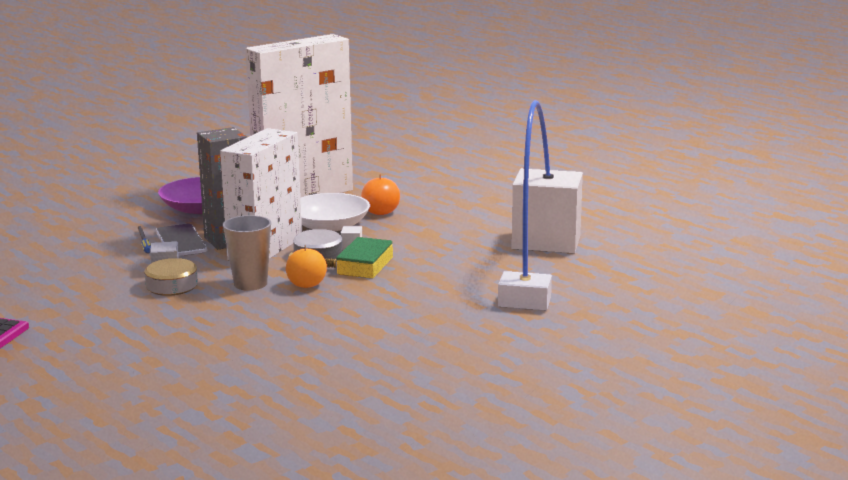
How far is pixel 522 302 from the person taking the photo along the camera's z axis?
2.11 meters

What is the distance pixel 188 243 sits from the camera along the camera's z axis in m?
2.38

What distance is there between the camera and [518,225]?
2.34 meters

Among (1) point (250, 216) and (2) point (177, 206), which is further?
(2) point (177, 206)

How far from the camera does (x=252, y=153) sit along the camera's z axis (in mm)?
2236

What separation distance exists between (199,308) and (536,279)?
538 millimetres

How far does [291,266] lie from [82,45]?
2.01m

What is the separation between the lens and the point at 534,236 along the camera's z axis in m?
2.34

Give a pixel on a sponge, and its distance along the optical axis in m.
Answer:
(364,257), 2.243 m

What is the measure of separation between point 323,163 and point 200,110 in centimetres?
73.9

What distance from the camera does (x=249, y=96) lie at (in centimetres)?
252.7

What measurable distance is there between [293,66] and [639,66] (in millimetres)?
1399

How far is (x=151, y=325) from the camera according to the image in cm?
207.2

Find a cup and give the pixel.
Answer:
(248, 250)

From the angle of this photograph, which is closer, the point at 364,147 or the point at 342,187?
the point at 342,187

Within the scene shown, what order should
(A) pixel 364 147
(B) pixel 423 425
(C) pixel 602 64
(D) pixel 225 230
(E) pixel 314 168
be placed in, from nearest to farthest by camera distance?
(B) pixel 423 425
(D) pixel 225 230
(E) pixel 314 168
(A) pixel 364 147
(C) pixel 602 64

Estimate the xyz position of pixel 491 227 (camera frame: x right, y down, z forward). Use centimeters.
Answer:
(12.4, -2.3, 246.6)

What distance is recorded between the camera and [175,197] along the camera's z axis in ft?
8.53

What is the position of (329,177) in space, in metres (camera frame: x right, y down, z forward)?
(-0.186, -0.123, 2.630)
